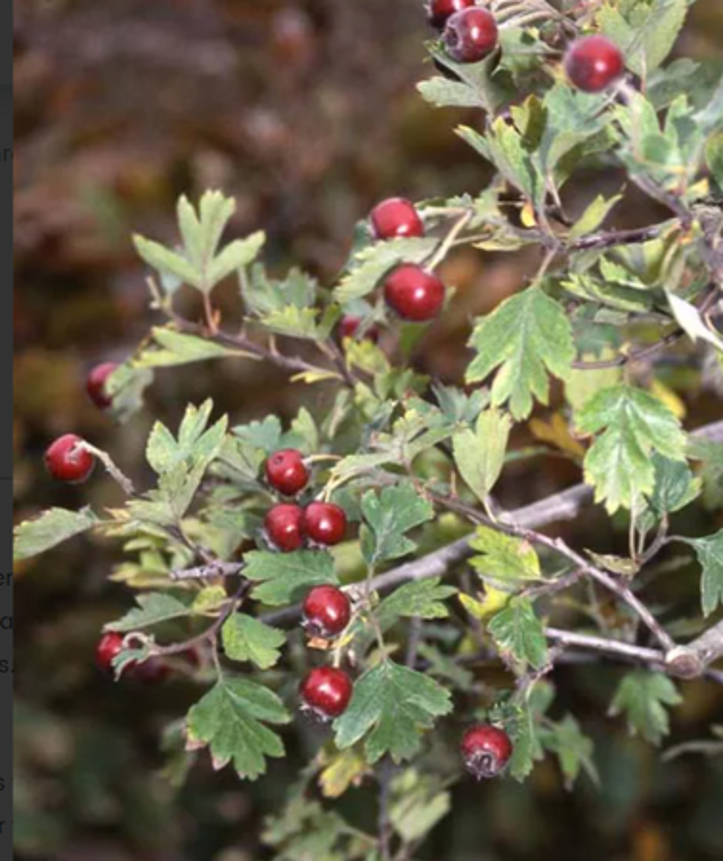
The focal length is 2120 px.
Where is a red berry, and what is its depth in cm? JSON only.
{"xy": [593, 64], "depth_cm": 34.4}
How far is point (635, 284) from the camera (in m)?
0.369
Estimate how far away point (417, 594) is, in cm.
39.0
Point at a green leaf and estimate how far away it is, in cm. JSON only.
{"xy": [523, 349], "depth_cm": 36.8}
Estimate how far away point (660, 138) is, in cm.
33.9
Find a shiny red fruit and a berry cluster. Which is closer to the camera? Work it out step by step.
Shiny red fruit: pixel (414, 293), depth ≈ 36.2 cm
Berry cluster: pixel (295, 515), depth ≈ 40.0 cm
Depths: 36.2 < 40.0
Answer: shiny red fruit
